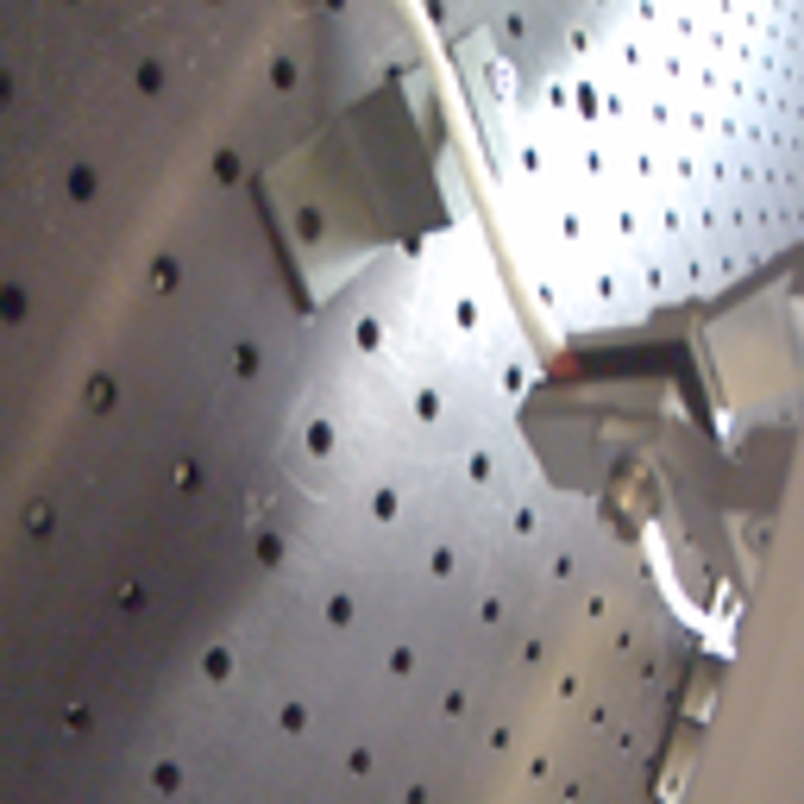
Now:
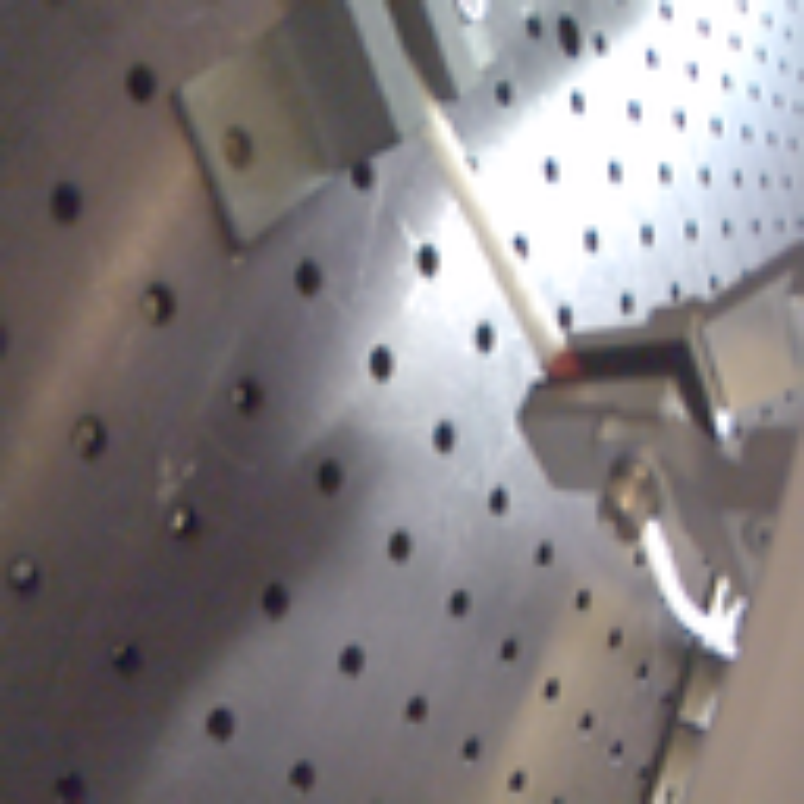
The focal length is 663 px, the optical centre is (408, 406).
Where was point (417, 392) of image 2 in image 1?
[458, 429]
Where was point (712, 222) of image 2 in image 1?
[713, 260]
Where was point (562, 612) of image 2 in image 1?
[577, 618]
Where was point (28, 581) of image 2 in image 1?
[130, 599]
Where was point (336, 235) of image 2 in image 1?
[390, 296]
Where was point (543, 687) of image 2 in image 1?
[561, 684]
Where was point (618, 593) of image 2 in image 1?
[627, 600]
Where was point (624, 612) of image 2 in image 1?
[632, 618]
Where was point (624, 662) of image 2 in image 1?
[632, 662]
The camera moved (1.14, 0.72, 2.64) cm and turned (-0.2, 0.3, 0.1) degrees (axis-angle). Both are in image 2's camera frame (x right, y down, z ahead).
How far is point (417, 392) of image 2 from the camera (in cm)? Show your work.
Same point in image 1: (458, 429)
Lens distortion: small
With the camera's turn undone = (458, 429) rotated by (0.2, -0.3, -0.1) degrees = (455, 427)
Disparity in x = 455 - 417 = 38 px
Pixels from centre = 455 - 408 = 47 px
Depth = (focal length * move right - pixels from centre * move ahead) / disparity = (663 * 1.14 - 47 * 2.64) / 38 = (755.82 - 124.08) / 38 = 631.74 / 38 = 16.6 cm
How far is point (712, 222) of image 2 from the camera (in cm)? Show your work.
Same point in image 1: (713, 260)
Lens distortion: too large to triangulate
Depth ~ 26.6 cm
